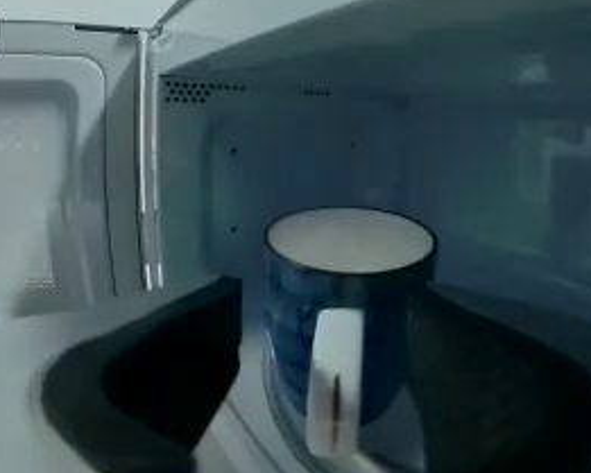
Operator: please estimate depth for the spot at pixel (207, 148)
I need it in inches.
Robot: roughly 10.0 inches
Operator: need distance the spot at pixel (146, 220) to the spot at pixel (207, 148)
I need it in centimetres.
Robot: roughly 7.3 centimetres
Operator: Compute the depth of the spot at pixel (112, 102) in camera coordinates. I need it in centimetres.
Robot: roughly 21.3 centimetres
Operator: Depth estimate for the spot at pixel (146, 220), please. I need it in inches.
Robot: roughly 10.2 inches
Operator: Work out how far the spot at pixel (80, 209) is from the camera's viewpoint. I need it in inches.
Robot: roughly 9.4 inches
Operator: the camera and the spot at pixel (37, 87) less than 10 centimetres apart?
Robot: no
